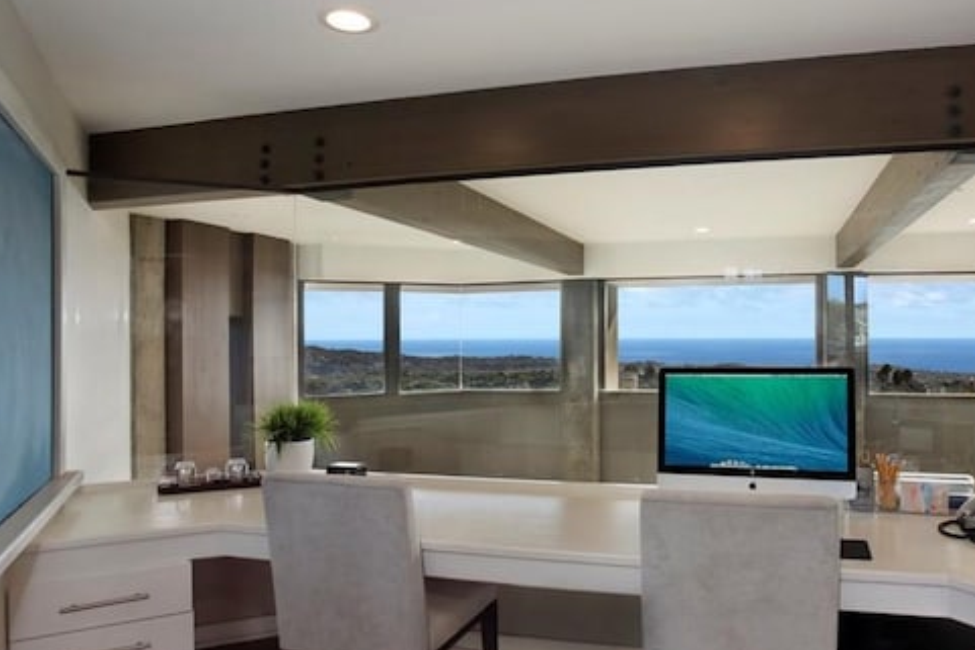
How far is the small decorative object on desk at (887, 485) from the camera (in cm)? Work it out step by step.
Endpoints: (887, 454), (887, 510)
Real size ≈ 21.0 cm
Apparent size = 510 − 454 = 56 px
Focal length ≈ 640 px
Depth = focal length × real size ÷ apparent size = 640 × 21.0 ÷ 56 = 240.0 cm
